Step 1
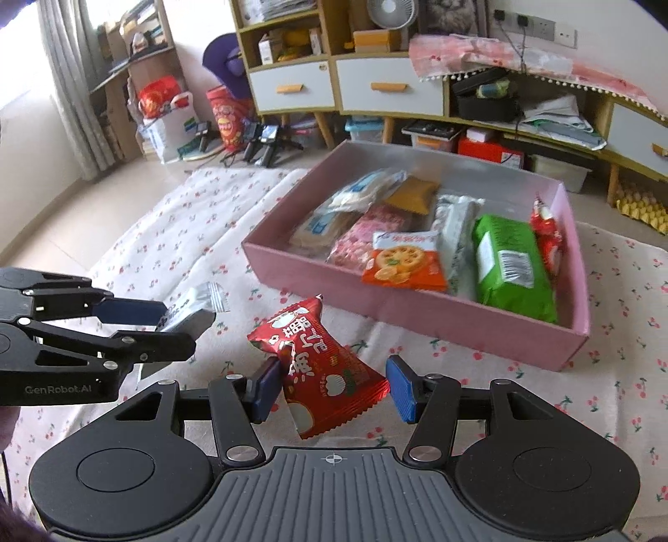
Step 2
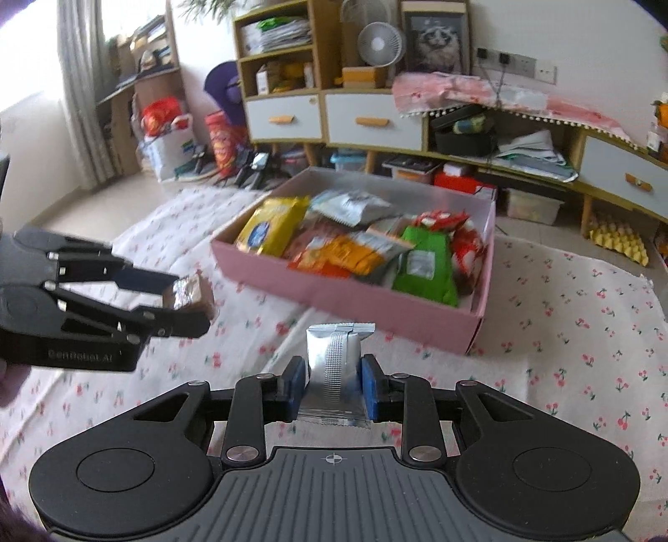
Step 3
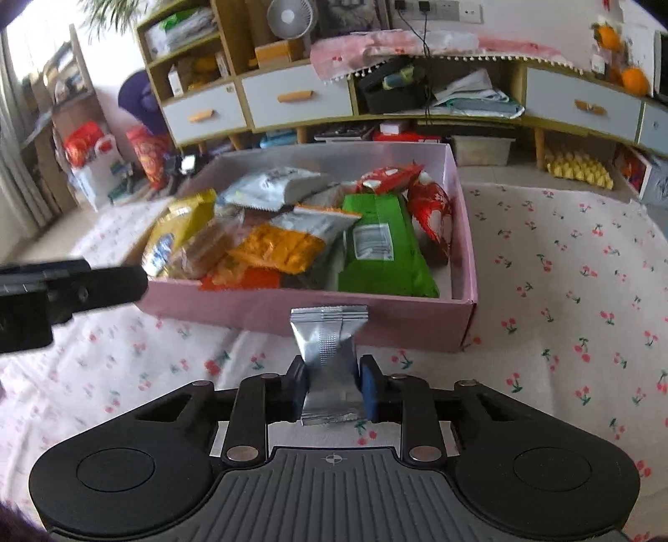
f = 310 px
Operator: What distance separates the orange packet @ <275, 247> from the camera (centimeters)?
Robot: ~16.4cm
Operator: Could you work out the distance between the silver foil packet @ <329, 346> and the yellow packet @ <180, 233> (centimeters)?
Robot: ~15.5cm
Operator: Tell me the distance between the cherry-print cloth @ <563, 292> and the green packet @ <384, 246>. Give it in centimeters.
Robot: ~14.0cm
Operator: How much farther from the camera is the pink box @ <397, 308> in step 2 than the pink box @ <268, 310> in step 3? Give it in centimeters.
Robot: 5.0cm
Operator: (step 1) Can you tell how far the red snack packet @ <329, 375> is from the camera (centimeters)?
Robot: ~13.0cm
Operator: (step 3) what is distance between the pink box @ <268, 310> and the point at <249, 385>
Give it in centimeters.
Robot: ~9.3cm
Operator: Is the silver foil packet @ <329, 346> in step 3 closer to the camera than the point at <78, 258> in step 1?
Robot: yep
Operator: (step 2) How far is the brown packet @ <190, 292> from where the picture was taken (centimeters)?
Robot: ~18.7cm
